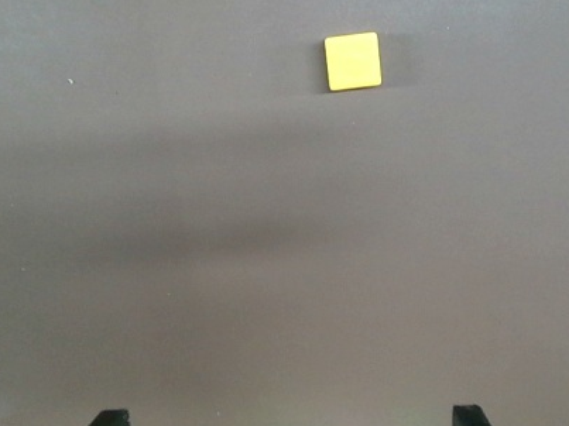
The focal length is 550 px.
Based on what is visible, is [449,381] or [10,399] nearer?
[449,381]

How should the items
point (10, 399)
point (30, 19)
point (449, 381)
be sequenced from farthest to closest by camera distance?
point (10, 399) → point (449, 381) → point (30, 19)

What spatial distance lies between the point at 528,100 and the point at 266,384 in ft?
1.51

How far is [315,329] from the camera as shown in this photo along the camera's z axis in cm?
66.5

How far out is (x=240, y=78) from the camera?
0.58 m

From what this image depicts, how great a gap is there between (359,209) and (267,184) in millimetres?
107

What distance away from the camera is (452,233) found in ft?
2.00

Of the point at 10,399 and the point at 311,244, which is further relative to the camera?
the point at 10,399

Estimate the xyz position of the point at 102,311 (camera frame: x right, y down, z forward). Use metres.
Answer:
(-0.223, 0.121, 0.688)

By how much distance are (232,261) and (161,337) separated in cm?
14.1

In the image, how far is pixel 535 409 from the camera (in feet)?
2.19

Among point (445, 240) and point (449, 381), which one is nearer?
point (445, 240)

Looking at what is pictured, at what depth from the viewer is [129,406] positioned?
0.73 m

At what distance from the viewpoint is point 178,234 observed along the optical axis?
0.65 m

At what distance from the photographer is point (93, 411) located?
2.420ft

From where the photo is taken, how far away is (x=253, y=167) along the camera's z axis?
61.1 centimetres

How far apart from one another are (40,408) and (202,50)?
1.702ft

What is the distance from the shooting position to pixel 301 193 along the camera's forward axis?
0.61 m

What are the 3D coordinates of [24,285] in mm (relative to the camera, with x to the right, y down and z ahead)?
(-316, 89, 689)

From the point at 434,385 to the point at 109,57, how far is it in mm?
540

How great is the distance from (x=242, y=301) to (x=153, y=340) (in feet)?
0.42

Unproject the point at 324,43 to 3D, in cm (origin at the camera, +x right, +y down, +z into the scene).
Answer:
(4.1, -17.5, 56.2)

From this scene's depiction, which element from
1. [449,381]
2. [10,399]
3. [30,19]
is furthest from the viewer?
[10,399]
